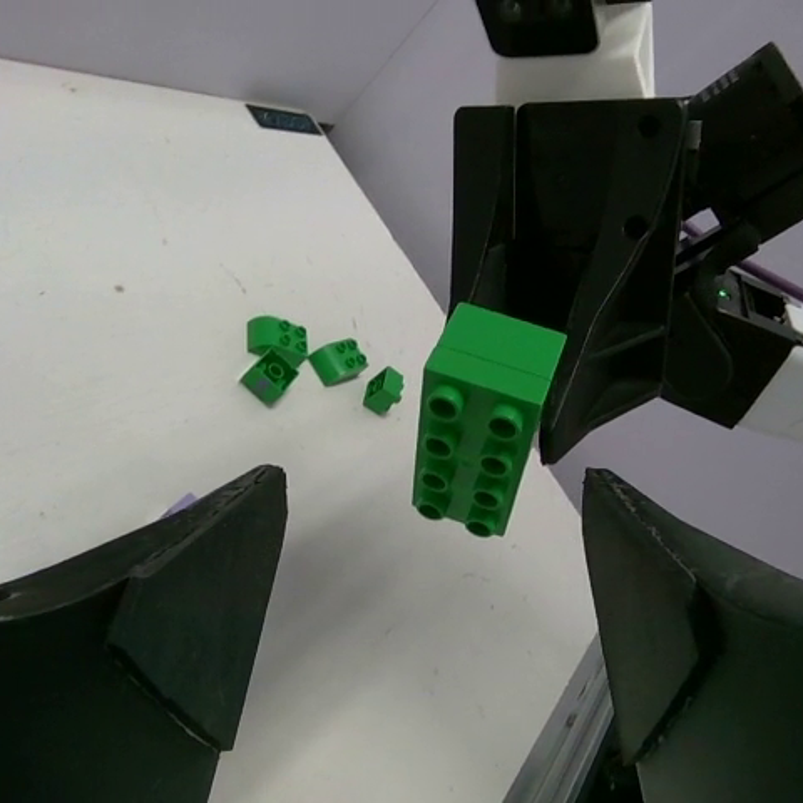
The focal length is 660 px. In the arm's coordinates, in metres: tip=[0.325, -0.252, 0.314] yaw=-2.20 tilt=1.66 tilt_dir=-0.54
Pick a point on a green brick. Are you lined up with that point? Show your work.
Green brick: at (268, 333)
Going straight down, the gripper lands at: (3, 785)
Gap right in the picture ~ 0.034 m
Gap up in the picture ~ 0.343 m
Picture right, in the arm's axes = (cos(yaw), sin(yaw)) = (cos(-2.20), sin(-2.20)) = (-0.589, -0.808)
Picture up, in the arm's axes = (-sin(yaw), cos(yaw)) = (0.808, -0.589)
Move = gap right * picture right + gap up * picture up = 0.034 * (-0.589, -0.808) + 0.343 * (0.808, -0.589) = (0.257, -0.229) m
Target = tip + move = (0.325, -0.252) + (0.257, -0.229) = (0.582, -0.481) m
Distance to move = sqrt(0.257**2 + (-0.229)**2) = 0.344 m
Lined up (within 0.02 m)? 0.344 >= 0.02, so no
